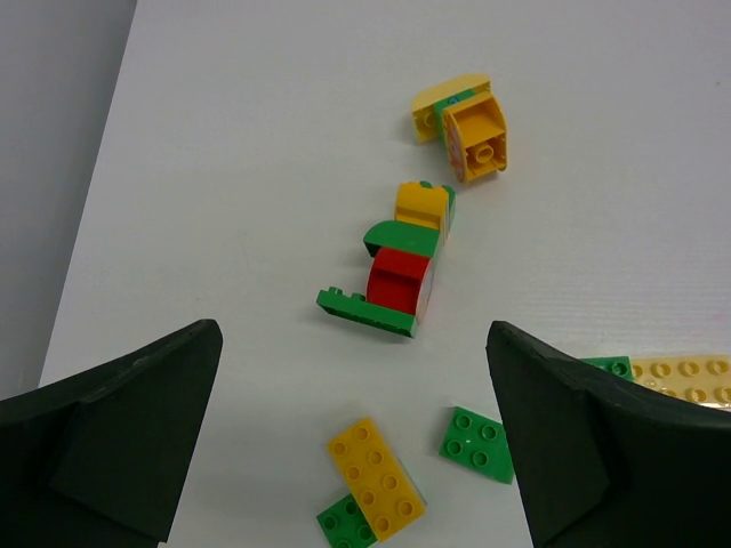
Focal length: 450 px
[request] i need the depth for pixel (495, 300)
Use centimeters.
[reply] 31.3 centimeters
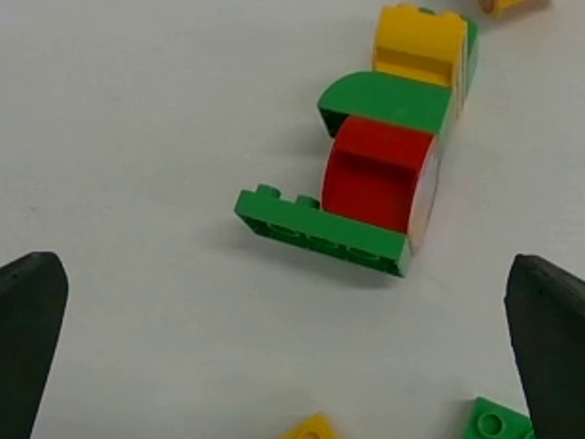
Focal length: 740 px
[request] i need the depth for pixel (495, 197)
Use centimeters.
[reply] 30.1 centimeters
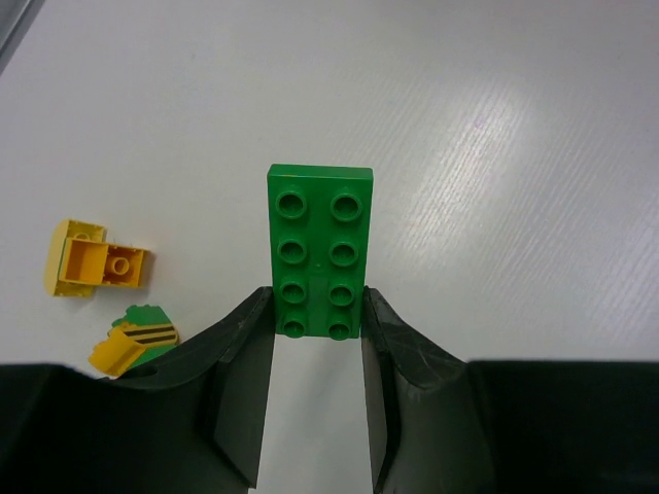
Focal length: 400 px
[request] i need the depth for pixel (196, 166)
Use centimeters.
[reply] 34.2 centimeters
